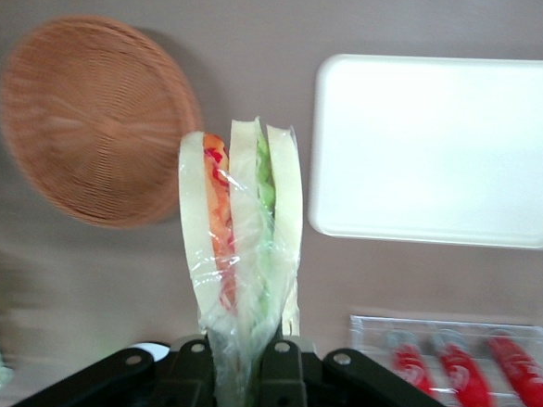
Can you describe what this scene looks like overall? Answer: A gripper at the bottom of the view is holding a wrapped sandwich above a plain grey-brown surface. A round woven basket is at the upper left and a white rectangular tray is at the upper right. In the lower right corner, a clear container holds some red items.
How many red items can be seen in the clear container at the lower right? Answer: Three red items can be seen there.
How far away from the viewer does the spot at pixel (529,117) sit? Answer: 482 mm or so.
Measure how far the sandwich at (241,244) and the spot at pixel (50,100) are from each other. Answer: About 554 mm, straight-line.
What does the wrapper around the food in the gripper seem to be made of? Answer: Clear, thin plastic.
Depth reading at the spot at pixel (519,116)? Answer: The camera is 483 mm from the spot at pixel (519,116).
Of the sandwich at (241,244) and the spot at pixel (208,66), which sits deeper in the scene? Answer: the spot at pixel (208,66)
